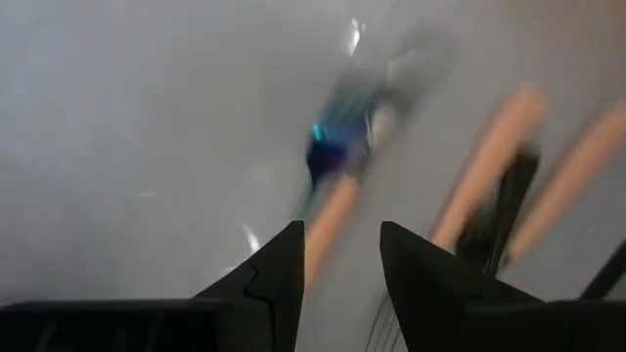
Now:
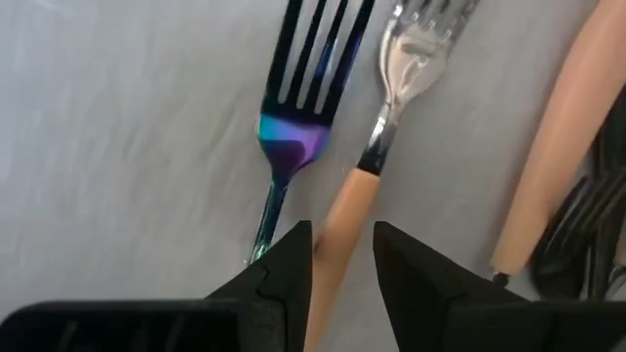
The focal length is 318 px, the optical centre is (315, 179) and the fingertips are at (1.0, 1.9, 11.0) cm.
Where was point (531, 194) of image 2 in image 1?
[456, 204]
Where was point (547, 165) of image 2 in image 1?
[470, 186]
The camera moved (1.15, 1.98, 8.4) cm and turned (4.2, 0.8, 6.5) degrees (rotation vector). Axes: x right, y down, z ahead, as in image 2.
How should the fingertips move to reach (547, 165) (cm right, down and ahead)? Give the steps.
Match in image 1: (470, 186)
Lens distortion: small
With the camera's turn undone = (470, 186) rotated by (-4.2, -0.8, -6.5) degrees = (466, 192)
Shift in x = 466 - 547 = -81 px
Pixels from centre = 466 - 315 = 151 px
Depth = (focal length * move right - pixels from centre * move ahead) / shift = (318 * 1.15 - 151 * 8.4) / (-81) = (365.7 - 1268.4) / (-81) = -902.7 / (-81) = 11.1 cm
Right of the camera = (x - centre x) * depth / focal length = (547 - 315) * 11.1 / 318 = 8.1 cm
Down from the camera = (y - centre y) * depth / focal length = (165 - 179) * 11.1 / 318 = -0.5 cm
Offset = (right, down, depth) - fingertips = (8.1, -0.5, 11.1) - (1.0, 1.9, 11.0) = (7.1, -2.4, 0.1) cm
Between the fingers? no
